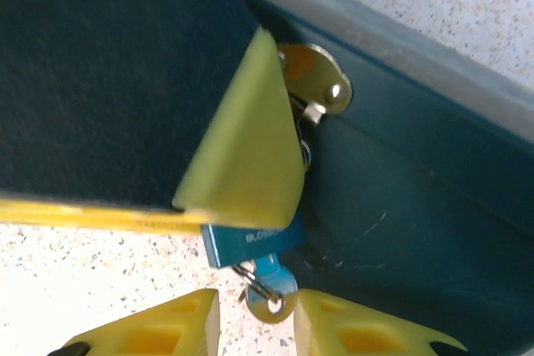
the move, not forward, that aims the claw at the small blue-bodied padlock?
Left 3 mm, then up 25 mm
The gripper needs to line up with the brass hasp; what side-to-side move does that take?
Right 14 mm
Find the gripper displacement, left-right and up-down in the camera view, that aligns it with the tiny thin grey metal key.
Right 3 mm, then up 8 mm
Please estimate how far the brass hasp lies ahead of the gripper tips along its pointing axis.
About 12 mm
